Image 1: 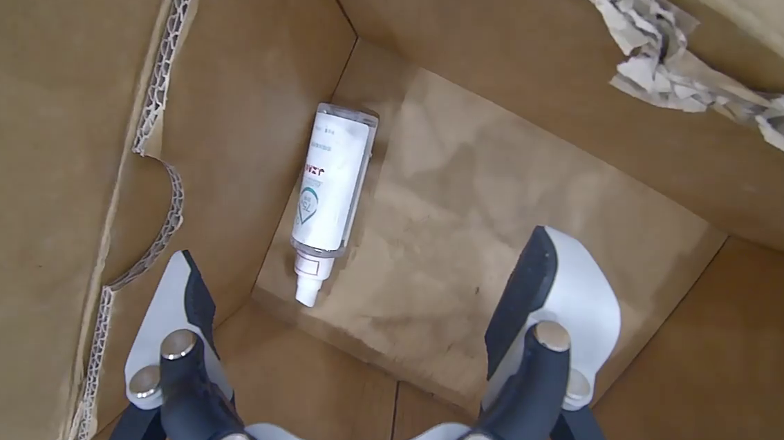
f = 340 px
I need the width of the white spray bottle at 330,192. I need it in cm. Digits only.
3.8

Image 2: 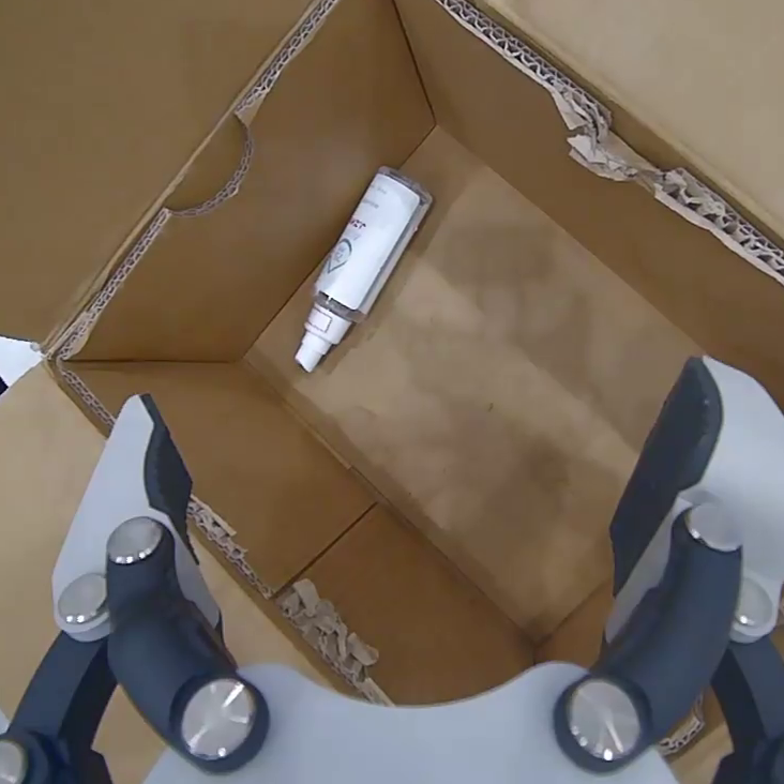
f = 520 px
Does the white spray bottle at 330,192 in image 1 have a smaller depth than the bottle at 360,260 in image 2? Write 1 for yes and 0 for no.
1

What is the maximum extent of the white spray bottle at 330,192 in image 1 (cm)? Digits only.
13.9

